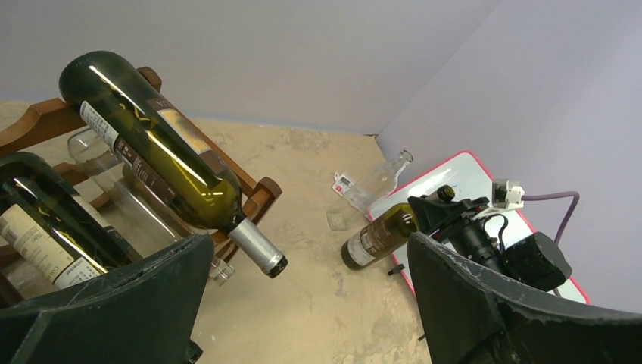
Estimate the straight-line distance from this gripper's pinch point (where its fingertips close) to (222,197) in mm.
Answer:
208

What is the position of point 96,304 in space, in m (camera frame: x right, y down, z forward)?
(-0.052, 0.027, 0.073)

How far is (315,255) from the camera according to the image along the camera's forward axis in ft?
2.300

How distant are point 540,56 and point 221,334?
2.840 feet

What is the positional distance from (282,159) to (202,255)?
0.684 meters

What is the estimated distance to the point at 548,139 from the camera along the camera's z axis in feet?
2.351

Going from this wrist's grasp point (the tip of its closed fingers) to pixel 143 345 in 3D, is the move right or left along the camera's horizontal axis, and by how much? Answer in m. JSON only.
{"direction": "left", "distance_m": 0.044}

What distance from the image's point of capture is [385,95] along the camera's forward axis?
942 mm

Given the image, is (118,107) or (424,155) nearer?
(118,107)

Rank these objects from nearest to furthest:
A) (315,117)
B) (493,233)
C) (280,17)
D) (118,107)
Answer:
(118,107), (280,17), (493,233), (315,117)

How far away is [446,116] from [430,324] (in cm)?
89.0

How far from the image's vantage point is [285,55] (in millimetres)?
698

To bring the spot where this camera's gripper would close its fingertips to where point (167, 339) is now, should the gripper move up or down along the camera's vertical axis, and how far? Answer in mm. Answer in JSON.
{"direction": "down", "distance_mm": 26}

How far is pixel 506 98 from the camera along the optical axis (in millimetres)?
785

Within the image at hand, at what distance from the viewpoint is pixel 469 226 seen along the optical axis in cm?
49.7

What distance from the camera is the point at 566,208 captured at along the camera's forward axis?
2.266 feet

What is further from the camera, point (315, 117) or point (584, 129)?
point (315, 117)

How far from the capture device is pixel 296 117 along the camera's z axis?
88.1 centimetres

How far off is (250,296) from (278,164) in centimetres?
32.9

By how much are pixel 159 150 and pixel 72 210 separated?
4.72 inches

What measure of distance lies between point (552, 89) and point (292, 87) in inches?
23.02

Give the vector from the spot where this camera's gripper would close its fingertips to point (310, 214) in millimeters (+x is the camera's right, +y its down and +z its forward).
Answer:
(-27, 43, 611)

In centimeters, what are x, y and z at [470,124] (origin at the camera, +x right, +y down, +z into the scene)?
(38.4, -16.0, 86.1)

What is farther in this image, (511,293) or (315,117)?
(315,117)

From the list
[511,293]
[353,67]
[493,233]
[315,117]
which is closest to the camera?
[511,293]

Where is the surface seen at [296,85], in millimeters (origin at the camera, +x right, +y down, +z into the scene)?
(-71, -240, 784)

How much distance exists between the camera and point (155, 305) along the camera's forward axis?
98mm
